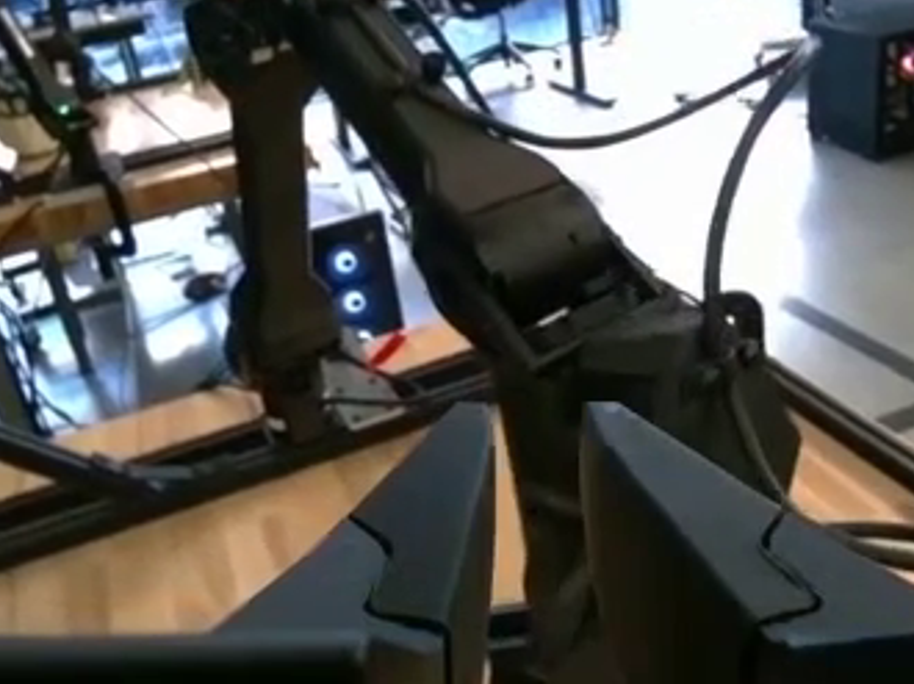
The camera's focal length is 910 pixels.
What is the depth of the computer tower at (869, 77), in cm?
335.0
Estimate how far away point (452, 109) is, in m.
0.42
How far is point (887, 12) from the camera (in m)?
3.39
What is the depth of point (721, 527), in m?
0.07
